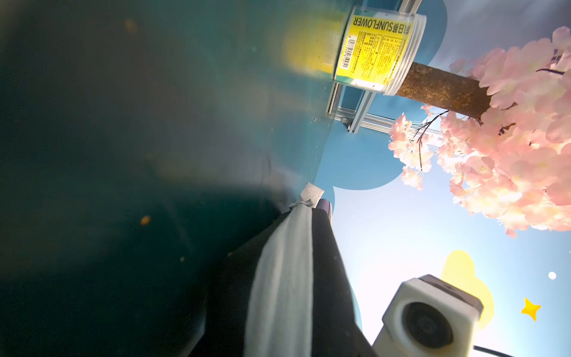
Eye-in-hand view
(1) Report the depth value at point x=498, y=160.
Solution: 26.8 centimetres
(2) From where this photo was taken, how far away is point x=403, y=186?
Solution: 70.6 centimetres
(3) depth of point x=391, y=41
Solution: 22.4 centimetres
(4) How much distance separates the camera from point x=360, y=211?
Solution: 70.3 centimetres
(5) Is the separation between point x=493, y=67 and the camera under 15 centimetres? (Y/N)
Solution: N
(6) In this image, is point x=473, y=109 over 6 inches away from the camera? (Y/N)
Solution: Y
